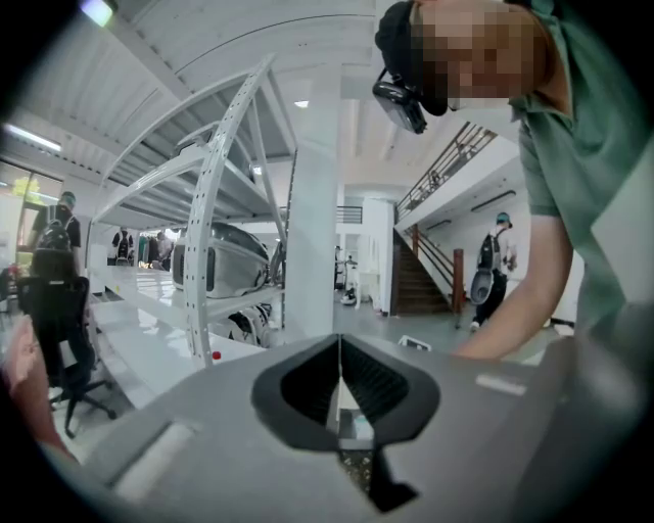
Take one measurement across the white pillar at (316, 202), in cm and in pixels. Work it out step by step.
Physical size ≈ 20.3 cm
Edges: (292, 202), (336, 203)
Size in pixels = √((336 − 292)² + (203 − 202)²) = 44 px
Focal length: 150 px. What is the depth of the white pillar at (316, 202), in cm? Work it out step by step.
Depth = focal length × physical size / size in pixels = 150 × 20.3 / 44 = 69.2 cm
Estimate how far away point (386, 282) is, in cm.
254.3
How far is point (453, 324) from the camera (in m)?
2.063
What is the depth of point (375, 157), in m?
5.941
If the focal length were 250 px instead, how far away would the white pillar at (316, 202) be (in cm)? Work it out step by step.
Depth = focal length × physical size / size in pixels = 250 × 20.3 / 44 = 115.3 cm
